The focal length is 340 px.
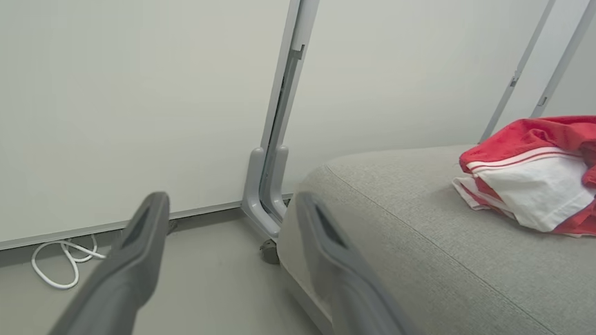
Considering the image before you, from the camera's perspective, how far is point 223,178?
2.781ft

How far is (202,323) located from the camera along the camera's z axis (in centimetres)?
63.3

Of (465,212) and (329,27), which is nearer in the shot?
(465,212)

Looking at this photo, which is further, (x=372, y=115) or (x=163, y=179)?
(x=372, y=115)

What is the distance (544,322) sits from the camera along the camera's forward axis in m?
0.372

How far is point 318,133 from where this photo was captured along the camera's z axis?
98.1 cm

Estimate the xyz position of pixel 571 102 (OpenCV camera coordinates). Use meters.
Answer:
(0.953, -0.227, 1.310)

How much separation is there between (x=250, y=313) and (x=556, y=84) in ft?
4.461

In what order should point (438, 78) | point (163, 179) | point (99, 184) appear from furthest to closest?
point (438, 78) → point (163, 179) → point (99, 184)

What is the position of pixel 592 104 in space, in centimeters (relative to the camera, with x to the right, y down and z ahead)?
(98.5, -21.1, 126.0)

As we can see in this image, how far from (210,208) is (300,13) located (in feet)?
1.709

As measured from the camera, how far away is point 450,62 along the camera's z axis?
1172mm

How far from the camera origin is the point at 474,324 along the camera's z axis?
399mm

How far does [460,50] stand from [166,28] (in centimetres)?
95.2

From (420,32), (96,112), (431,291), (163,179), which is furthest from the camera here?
(420,32)

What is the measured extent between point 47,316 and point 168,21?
1.950 ft

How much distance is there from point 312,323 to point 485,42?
1.084 metres

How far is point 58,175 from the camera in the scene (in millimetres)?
588

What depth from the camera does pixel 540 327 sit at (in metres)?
0.371

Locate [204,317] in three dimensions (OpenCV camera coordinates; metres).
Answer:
(-0.185, 0.302, 0.646)

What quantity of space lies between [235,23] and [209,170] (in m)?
0.341

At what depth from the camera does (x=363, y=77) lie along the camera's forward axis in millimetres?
977

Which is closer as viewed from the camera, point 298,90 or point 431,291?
point 431,291
